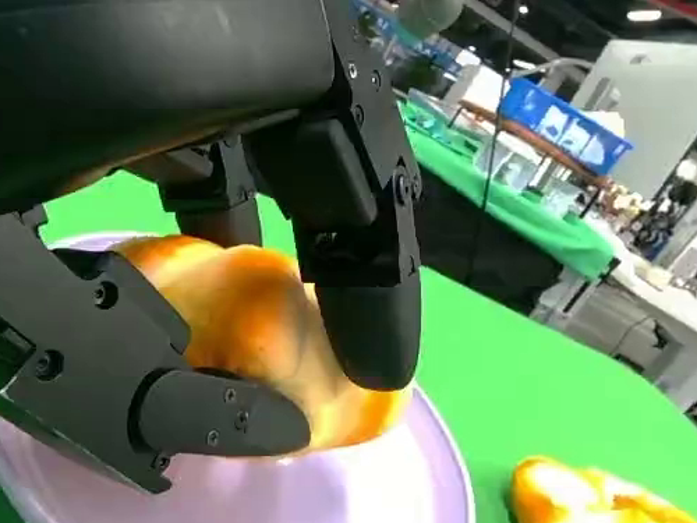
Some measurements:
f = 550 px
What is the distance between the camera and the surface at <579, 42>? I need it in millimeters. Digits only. 5764
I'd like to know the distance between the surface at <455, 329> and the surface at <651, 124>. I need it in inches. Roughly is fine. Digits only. 41
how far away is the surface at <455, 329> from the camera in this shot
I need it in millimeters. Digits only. 452
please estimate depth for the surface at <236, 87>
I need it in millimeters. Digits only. 73
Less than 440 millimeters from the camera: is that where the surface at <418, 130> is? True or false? False
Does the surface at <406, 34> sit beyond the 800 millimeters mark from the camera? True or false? True
